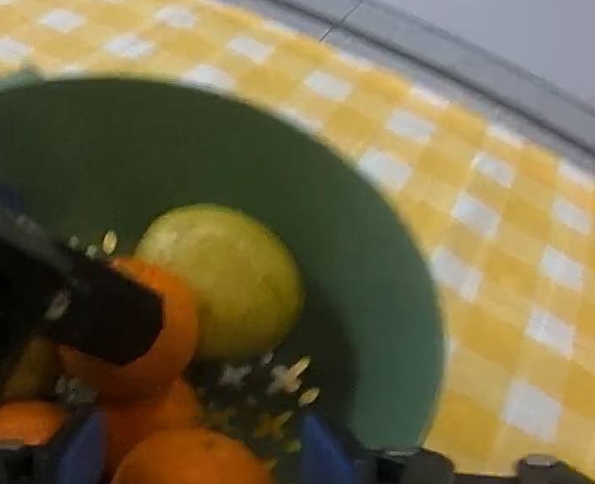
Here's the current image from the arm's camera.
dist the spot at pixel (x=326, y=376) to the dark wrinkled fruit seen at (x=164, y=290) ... not in the image
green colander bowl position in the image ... (x=181, y=137)
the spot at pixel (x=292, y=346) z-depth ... 25.7 cm
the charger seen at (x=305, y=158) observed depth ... not in the image
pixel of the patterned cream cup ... not in the image
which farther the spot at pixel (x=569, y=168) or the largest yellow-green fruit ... the spot at pixel (x=569, y=168)
